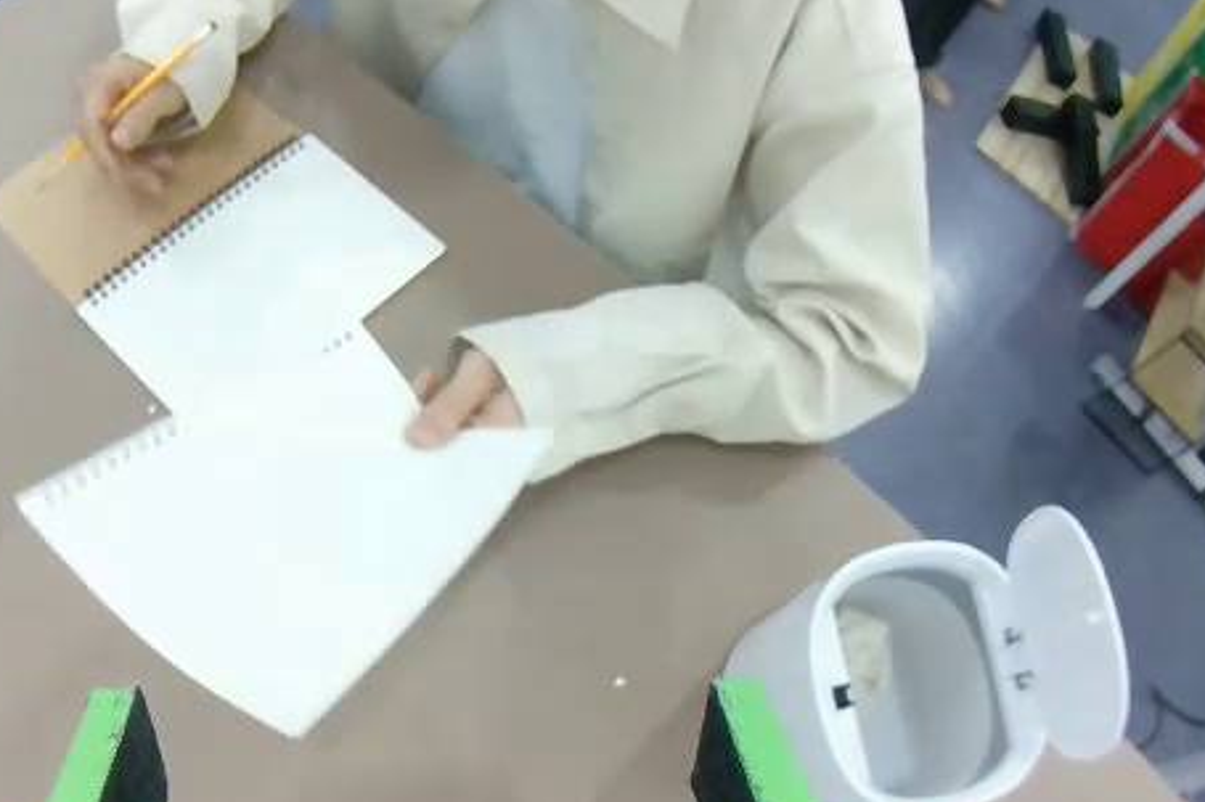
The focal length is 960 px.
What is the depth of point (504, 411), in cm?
54.6
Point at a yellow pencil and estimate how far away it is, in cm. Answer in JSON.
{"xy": [160, 72], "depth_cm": 54.9}
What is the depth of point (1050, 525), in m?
0.383
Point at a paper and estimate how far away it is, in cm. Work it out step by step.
Position in the image: (266, 535)
Edges: (142, 637), (393, 371)
Size in the image = sqrt((393 - 142)^2 + (637 - 371)^2) = 366 px
True size ≈ 22.0 cm
Depth = focal length * true size / size in the image = 960 * 22.0 / 366 = 57.7 cm
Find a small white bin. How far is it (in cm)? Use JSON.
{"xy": [925, 670], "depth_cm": 50.7}
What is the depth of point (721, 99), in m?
0.529
